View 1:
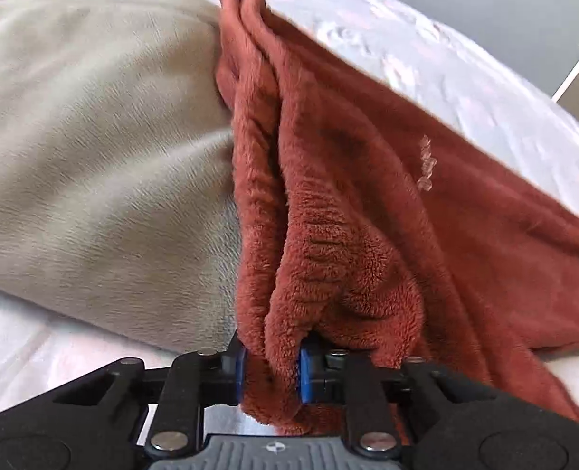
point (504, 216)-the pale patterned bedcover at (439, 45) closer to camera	Point (504, 216).
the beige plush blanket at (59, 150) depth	6.2 in.
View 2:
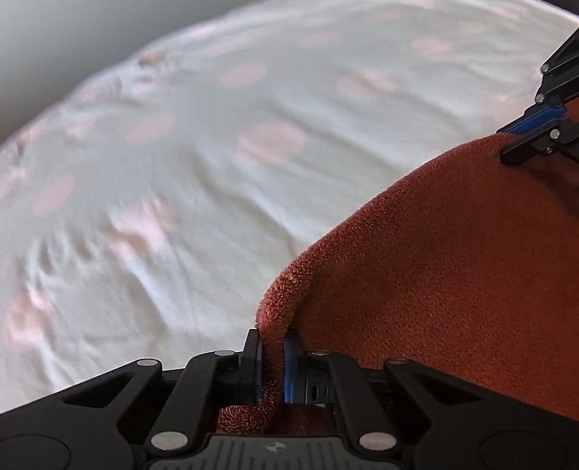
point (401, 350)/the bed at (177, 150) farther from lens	The bed at (177, 150).
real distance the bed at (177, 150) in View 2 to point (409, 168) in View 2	9.4 in.
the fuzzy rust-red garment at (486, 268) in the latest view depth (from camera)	7.6 in.
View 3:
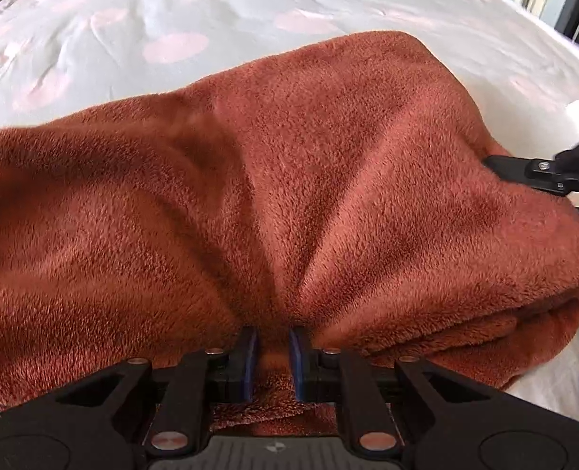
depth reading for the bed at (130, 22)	14.5 in.
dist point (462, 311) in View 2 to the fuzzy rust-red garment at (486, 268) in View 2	1.3 in.
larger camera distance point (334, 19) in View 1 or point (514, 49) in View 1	Point (514, 49) in View 1.
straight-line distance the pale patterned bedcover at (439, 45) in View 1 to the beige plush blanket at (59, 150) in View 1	31.0 in.
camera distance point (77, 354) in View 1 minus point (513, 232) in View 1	-5.8 in.
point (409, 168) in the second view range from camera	11.3 in.
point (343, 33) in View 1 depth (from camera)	19.9 in.
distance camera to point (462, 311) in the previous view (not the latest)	7.1 in.
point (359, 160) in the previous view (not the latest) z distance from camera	11.9 in.
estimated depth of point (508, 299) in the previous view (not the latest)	7.1 in.
